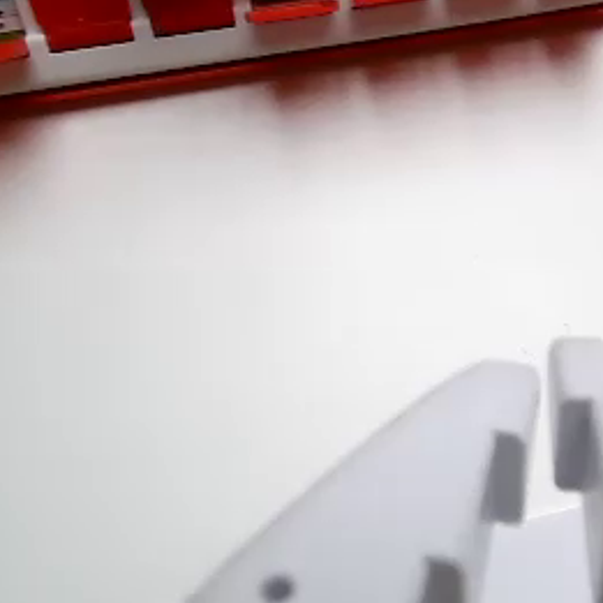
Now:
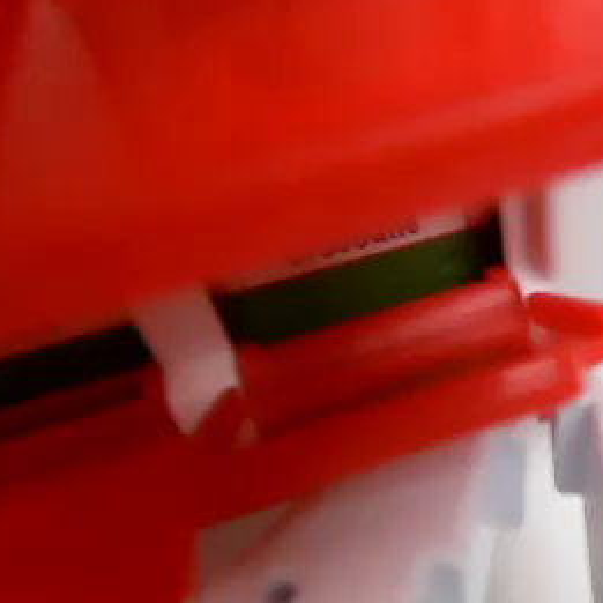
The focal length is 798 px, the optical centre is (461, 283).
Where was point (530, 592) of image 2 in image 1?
out of view
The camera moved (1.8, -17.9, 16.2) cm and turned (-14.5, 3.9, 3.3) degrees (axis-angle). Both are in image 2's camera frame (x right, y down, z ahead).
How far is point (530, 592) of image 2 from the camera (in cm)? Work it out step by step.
In image 1: out of view, so can't triangulate
Estimated depth: about 9.1 cm
